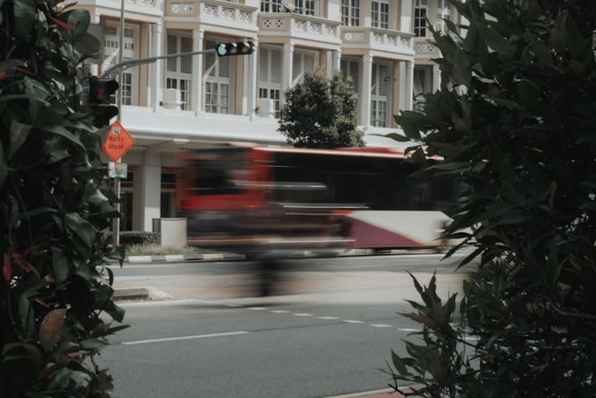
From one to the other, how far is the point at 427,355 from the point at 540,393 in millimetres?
453

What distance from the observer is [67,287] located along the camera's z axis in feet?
8.30

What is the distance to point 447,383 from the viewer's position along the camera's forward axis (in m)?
3.90

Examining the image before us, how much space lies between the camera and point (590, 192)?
348 cm

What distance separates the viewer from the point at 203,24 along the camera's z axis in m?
41.8

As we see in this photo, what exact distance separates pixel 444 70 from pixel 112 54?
36.1m

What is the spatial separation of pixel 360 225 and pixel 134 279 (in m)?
9.42

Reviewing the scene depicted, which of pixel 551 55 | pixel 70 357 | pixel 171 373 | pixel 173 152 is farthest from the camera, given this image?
pixel 173 152

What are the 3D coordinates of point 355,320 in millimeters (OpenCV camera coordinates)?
(770, 1621, 14763)

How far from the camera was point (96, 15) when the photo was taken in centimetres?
3851

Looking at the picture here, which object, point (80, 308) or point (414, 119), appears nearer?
point (80, 308)

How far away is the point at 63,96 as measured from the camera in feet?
8.61

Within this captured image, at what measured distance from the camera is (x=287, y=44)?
45206 mm

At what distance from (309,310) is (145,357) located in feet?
16.9

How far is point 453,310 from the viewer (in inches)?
157

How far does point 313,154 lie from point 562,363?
23.4 metres

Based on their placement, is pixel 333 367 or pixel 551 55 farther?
pixel 333 367

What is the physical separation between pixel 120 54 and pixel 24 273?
2811 centimetres

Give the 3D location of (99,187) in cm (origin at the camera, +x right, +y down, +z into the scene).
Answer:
(-48, -3, 264)

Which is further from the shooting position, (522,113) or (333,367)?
(333,367)

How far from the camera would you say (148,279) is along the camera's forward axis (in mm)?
21177

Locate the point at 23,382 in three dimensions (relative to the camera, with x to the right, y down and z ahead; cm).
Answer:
(-58, 39, 233)

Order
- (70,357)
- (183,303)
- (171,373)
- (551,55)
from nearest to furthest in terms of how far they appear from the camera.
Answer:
(70,357), (551,55), (171,373), (183,303)
